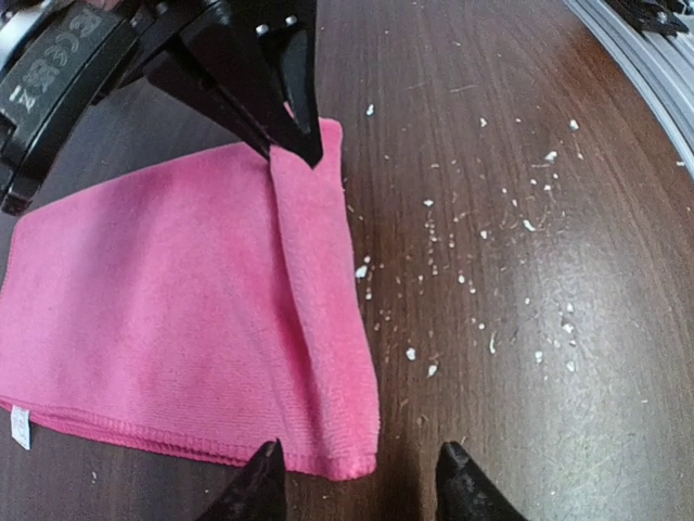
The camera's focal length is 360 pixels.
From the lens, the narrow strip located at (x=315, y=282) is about 118 mm away.
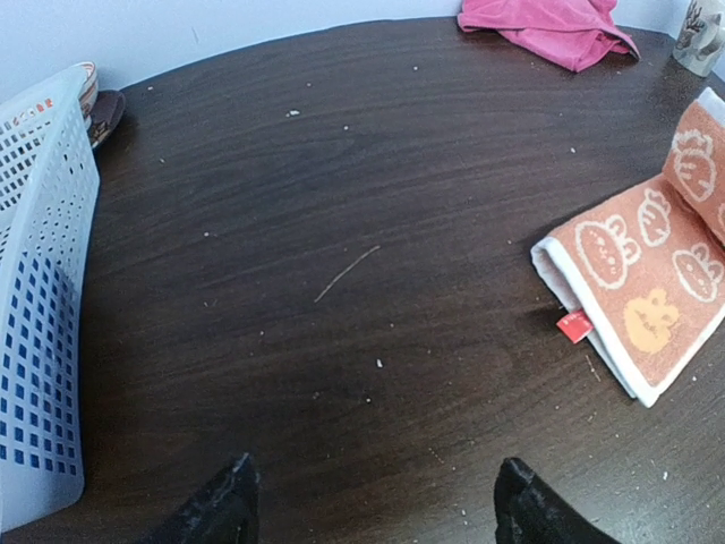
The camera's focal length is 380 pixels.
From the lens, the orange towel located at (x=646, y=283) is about 220 mm away.
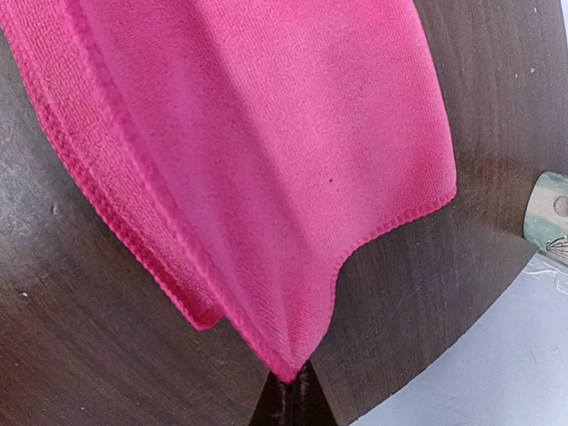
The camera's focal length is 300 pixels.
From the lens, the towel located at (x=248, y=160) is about 103 mm away.
